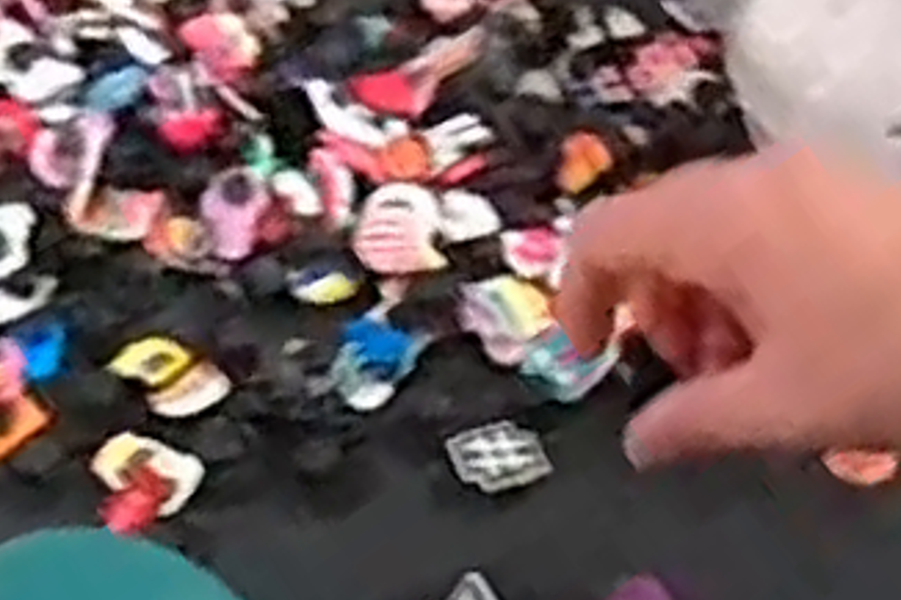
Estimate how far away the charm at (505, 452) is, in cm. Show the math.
Edge pixels: (453, 472), (542, 442)
Physical size: about 2.9 cm
Size in the image = sqrt((542 - 453)^2 + (472 - 442)^2) = 94 px
Focal length: about 1640 px
Depth = focal length * physical size / size in the image = 1640 * 2.9 / 94 = 50.6 cm
